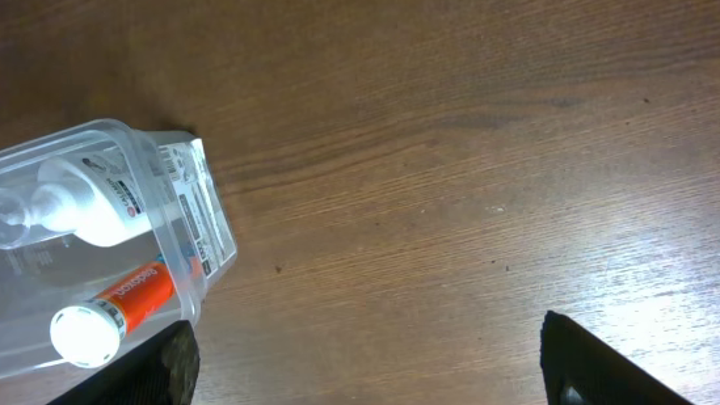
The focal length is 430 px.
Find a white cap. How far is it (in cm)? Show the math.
Location: (85, 336)
Edge pixels: (52, 319), (115, 350)
Size in the image = sqrt((115 - 52)^2 + (350 - 319)^2) = 70 px
Actual size ≈ 3.3 cm
Distance from the camera = focal length * actual size / size in the image = 430 * 3.3 / 70 = 20.3 cm
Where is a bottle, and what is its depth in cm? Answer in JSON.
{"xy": [83, 201], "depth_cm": 23.0}
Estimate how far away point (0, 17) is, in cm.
33.0
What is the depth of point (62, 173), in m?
0.233
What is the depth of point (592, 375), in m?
0.073
